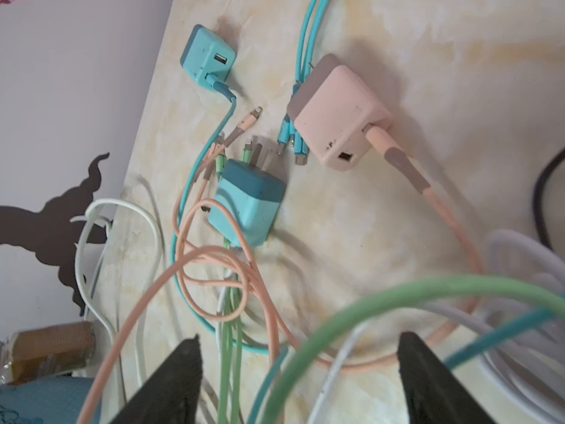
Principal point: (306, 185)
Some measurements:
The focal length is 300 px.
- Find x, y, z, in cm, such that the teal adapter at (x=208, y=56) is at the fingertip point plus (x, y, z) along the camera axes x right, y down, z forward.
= (-7.5, -14.8, 16.7)
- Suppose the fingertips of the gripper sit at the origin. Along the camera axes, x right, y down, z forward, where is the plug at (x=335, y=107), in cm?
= (2.0, -8.4, 6.1)
